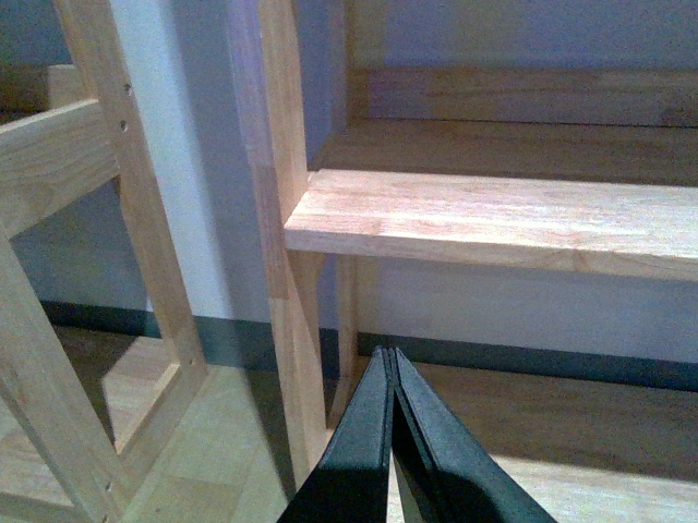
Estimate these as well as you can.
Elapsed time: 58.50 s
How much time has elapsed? The elapsed time is 58.50 s.
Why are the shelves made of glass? They aren't glass; the shelves are made of wood.
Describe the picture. Empty light wooden shelving units stand against a pale wall with a dark baseboard, with a dark pointed gripper at the bottom of the view.
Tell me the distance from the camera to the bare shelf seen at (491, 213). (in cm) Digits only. 30.7
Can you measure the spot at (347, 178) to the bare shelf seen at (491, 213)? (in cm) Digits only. 12.3
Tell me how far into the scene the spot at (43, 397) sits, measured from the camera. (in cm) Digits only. 44.5
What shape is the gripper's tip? Pointed, like a narrow wedge
